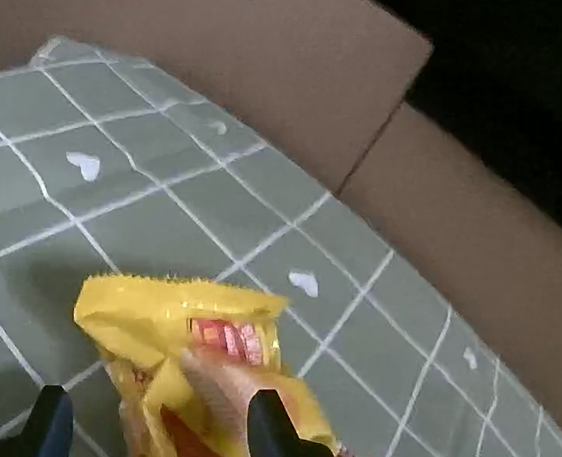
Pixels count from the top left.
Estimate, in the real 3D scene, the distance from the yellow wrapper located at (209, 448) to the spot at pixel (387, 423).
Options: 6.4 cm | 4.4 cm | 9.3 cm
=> 9.3 cm
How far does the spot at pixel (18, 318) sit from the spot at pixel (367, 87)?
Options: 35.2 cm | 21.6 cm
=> 21.6 cm
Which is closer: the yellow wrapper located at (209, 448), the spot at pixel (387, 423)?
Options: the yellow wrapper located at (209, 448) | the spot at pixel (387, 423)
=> the yellow wrapper located at (209, 448)
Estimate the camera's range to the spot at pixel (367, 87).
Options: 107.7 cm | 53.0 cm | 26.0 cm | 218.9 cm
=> 26.0 cm
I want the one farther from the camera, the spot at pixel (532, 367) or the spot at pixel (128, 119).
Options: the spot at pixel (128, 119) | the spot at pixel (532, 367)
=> the spot at pixel (532, 367)
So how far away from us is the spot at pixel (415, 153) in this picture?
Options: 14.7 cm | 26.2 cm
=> 26.2 cm
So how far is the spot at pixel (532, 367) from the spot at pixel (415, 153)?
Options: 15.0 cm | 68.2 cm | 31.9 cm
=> 15.0 cm
